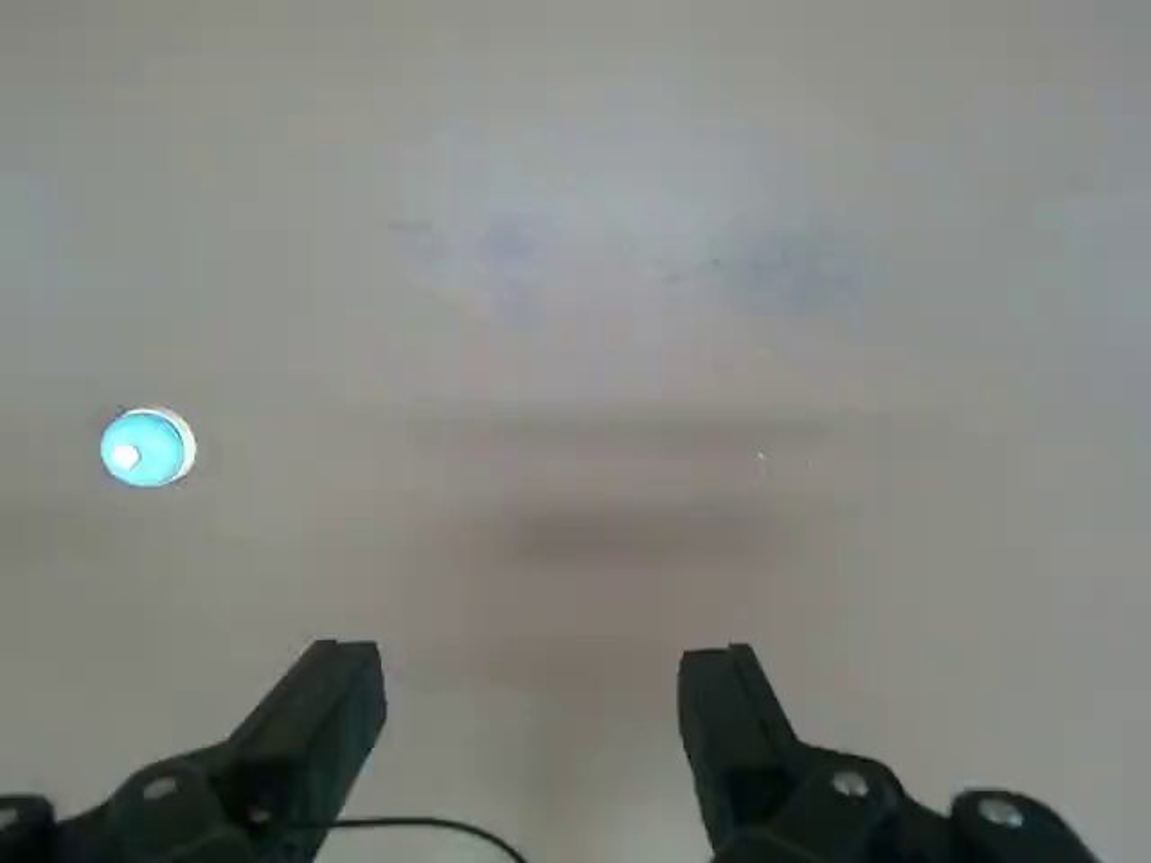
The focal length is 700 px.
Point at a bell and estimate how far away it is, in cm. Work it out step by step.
Pixel: (148, 448)
Opposite edges: (148, 409), (148, 486)
Size in the image = 486 - 409 = 77 px
Real size ~ 6.1 cm
Distance from the camera = focal length * real size / size in the image = 700 * 6.1 / 77 = 55.5 cm
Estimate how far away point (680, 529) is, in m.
0.57
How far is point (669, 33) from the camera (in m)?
0.50
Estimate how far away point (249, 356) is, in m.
0.55
